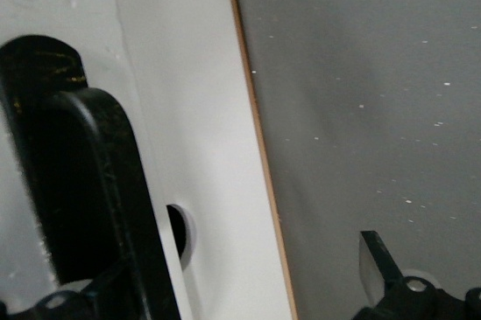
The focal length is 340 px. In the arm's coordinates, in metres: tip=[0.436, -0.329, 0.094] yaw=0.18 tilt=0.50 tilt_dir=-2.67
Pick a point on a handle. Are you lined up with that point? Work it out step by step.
Handle: pixel (92, 175)
Spot straight below the gripper: (332, 182)
Offset right in the image ≈ -0.039 m
Offset up in the image ≈ 0.053 m
Image right, in the arm's axes = (cos(yaw), sin(yaw)) = (cos(0.18), sin(0.18)) = (0.984, 0.179)
Image up, in the arm's axes = (-sin(yaw), cos(yaw)) = (-0.179, 0.984)
Move = offset right × image right + offset up × image up = -0.039 × (0.984, 0.179) + 0.053 × (-0.179, 0.984) = (-0.048, 0.045) m
Target = tip + move = (0.436, -0.329) + (-0.048, 0.045) = (0.388, -0.284) m
Distance to move = √((-0.048)² + 0.045²) = 0.066 m
Lined up (within 0.02 m)? 0.066 ≥ 0.02, so no
